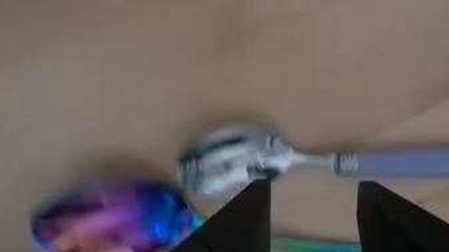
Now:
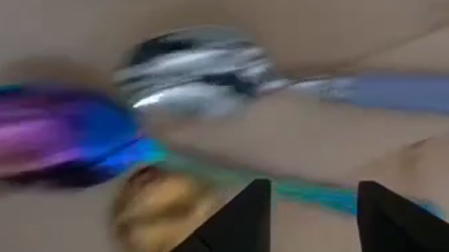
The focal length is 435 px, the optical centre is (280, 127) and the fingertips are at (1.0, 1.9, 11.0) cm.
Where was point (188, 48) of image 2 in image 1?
[226, 143]
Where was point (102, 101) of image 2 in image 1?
[162, 187]
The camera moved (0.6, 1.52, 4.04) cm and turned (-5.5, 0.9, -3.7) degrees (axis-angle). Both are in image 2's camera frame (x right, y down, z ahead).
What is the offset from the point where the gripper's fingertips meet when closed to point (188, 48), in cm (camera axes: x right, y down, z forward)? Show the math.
Same point in image 1: (226, 143)
Lens distortion: small
Corrected for the turn = (226, 143) rotated by (5.5, -0.9, 3.7) degrees = (219, 97)
Shift in y = 97 − 48 = 49 px
Pixels from centre = 97 − 127 = -30 px
Depth = (focal length × move down − pixels from centre × move ahead) / shift = (435 × 1.52 − (-30) × 4.04) / 49 = (661.2 − (-121.2)) / 49 = 782.4 / 49 = 16.0 cm
Right of the camera = (x − centre x) × depth / focal length = (188 − 280) × 16.0 / 435 = -3.4 cm
Down from the camera = (y − centre y) × depth / focal length = (48 − 127) × 16.0 / 435 = -2.9 cm
Offset = (right, down, depth) − fingertips = (-3.4, -2.9, 16.0) − (1.0, 1.9, 11.0) = (-4.4, -4.8, 5.0) cm
Between the fingers? no
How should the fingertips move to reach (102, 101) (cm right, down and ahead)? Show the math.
Same point in image 1: (162, 187)
Lens distortion: small
Corrected for the turn = (162, 187) rotated by (5.5, -0.9, 3.7) degrees = (153, 137)
Shift in x = 153 − 102 = 51 px
Pixels from centre = 153 − 280 = -127 px
Depth = (focal length × move right − pixels from centre × move ahead) / shift = (435 × 0.6 − (-127) × 4.04) / 51 = (261 − (-513.08)) / 51 = 774.08 / 51 = 15.2 cm
Right of the camera = (x − centre x) × depth / focal length = (102 − 280) × 15.2 / 435 = -6.2 cm
Down from the camera = (y − centre y) × depth / focal length = (101 − 127) × 15.2 / 435 = -0.9 cm
Offset = (right, down, depth) − fingertips = (-6.2, -0.9, 15.2) − (1.0, 1.9, 11.0) = (-7.2, -2.8, 4.2) cm
Between the fingers? no
